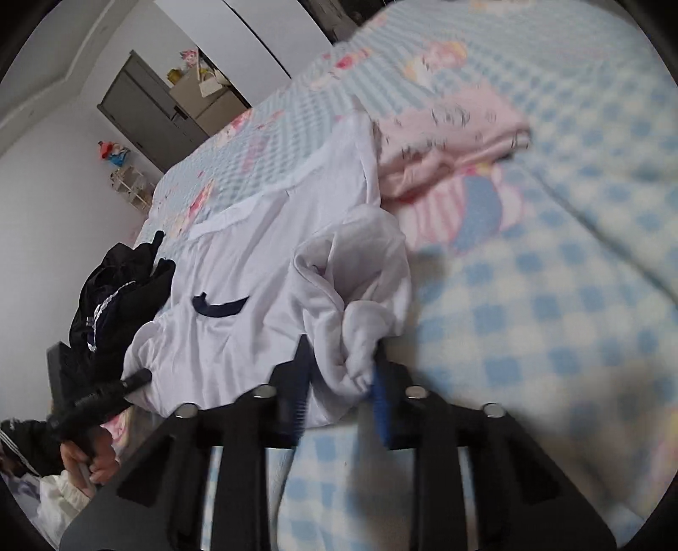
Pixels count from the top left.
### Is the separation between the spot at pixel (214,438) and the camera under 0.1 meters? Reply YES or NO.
YES

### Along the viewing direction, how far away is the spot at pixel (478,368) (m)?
approx. 0.102 meters

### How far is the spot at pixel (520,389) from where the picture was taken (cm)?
approx. 8.2 centimeters

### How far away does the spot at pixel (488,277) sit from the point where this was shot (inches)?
approx. 4.8 inches

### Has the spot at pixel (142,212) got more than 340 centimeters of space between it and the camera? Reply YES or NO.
NO

